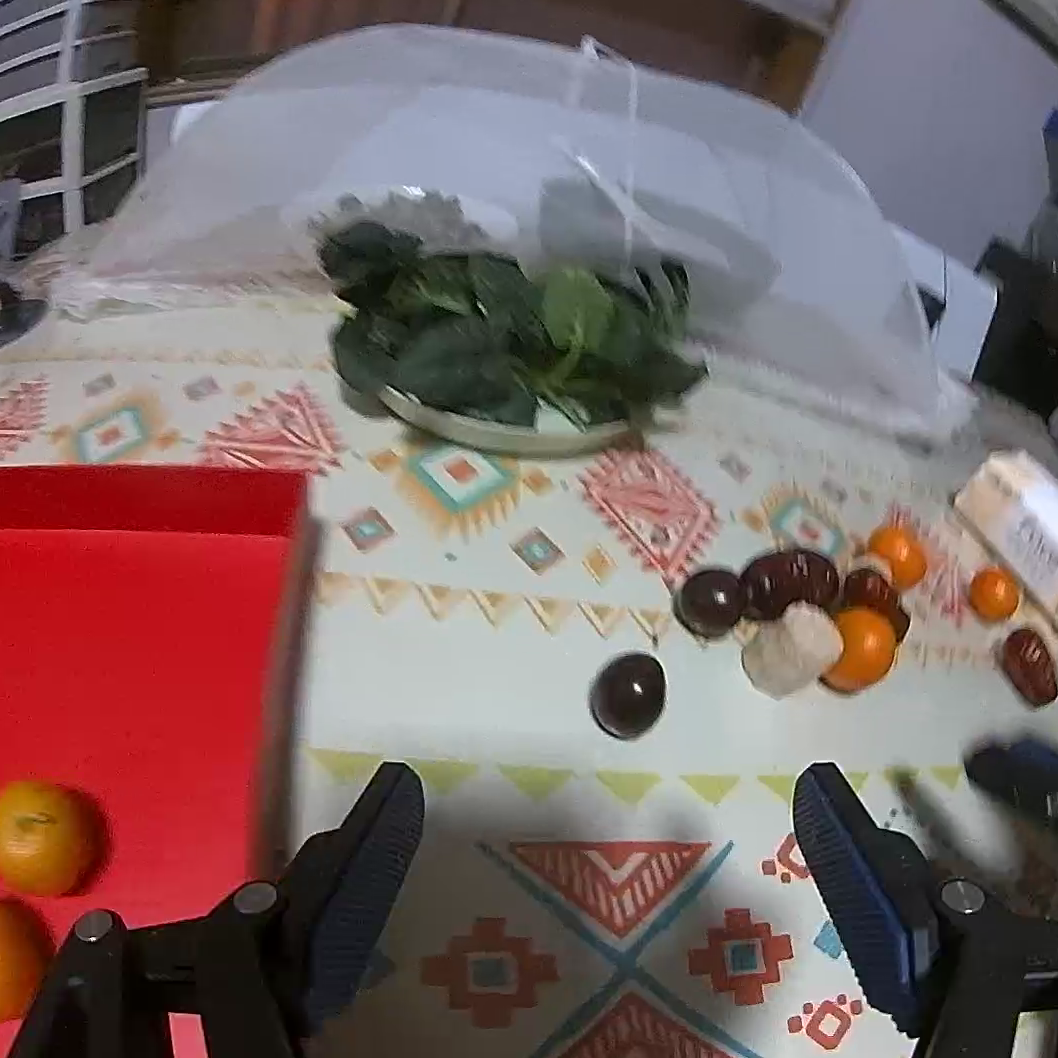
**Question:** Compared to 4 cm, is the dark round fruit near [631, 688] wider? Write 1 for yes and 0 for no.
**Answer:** 0

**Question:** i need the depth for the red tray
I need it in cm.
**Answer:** 16.3 cm.

